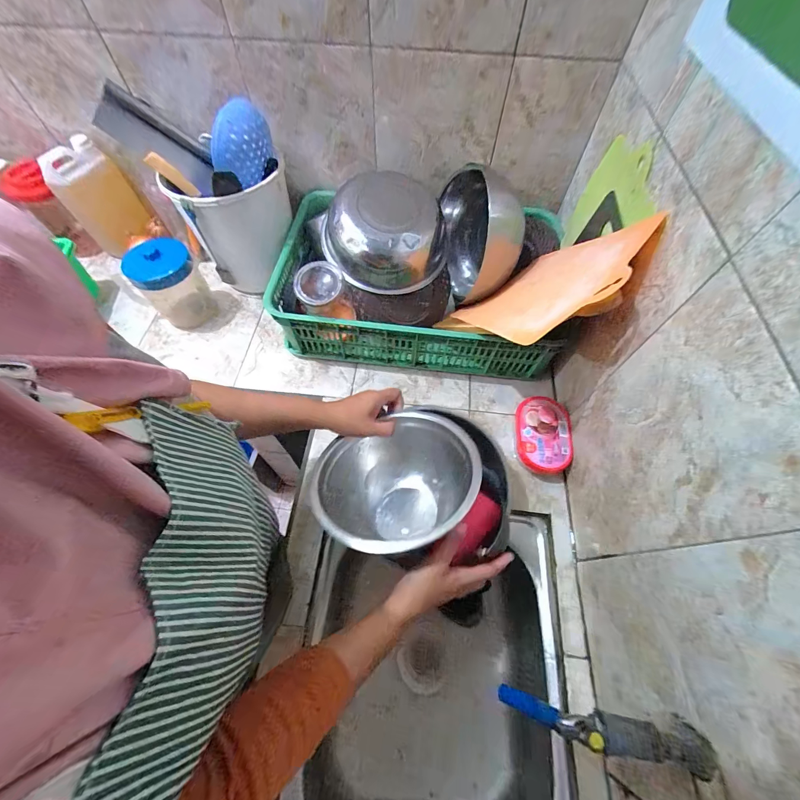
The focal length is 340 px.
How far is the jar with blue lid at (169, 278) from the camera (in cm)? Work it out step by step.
Opposite edges: (137, 244), (210, 320)
True span ≈ 22.9 cm
Span in pixels = √((210 - 137)² + (320 - 244)²) = 105 px
Distance from the camera = focal length × true span / span in pixels = 340 × 22.9 / 105 = 74.2 cm
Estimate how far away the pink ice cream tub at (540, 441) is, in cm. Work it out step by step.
Opposite edges: (543, 396), (543, 475)
True span ≈ 15.2 cm
Span in pixels = 475 - 396 = 79 px
Distance from the camera = focal length × true span / span in pixels = 340 × 15.2 / 79 = 65.4 cm
